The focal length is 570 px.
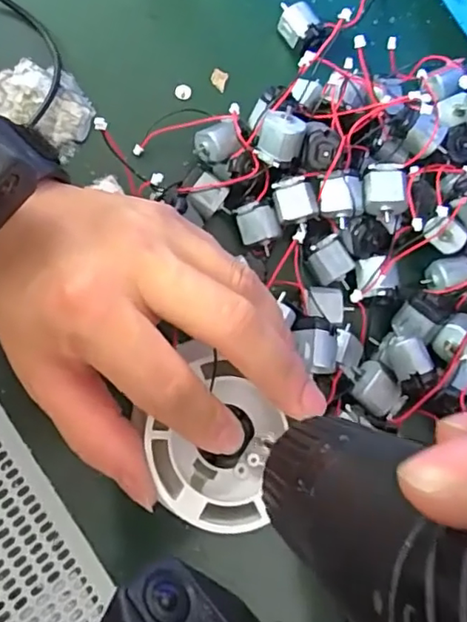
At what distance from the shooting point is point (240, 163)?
262 millimetres

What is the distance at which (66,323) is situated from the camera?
6.41 inches

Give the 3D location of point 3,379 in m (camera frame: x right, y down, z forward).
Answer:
(-0.106, 0.029, 0.261)

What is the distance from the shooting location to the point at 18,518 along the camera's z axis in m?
0.258

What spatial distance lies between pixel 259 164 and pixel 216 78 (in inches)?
2.64

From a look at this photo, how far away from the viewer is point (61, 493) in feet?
0.858

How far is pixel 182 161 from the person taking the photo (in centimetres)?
28.1

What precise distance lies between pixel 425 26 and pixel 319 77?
0.280 feet

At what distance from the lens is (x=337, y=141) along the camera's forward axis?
0.810 feet

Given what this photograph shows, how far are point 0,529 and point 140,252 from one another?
0.155 meters

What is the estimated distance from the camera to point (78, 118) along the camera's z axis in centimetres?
27.2

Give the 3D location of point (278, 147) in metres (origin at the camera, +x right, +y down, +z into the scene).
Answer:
(0.020, -0.075, 0.249)

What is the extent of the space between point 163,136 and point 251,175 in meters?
0.052

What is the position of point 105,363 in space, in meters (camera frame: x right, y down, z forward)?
(-0.037, 0.014, 0.166)

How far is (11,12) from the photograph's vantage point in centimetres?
27.6

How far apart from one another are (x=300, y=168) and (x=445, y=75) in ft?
0.318

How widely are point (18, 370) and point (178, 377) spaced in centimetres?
6.7

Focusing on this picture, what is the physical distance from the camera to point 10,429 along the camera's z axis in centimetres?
26.0
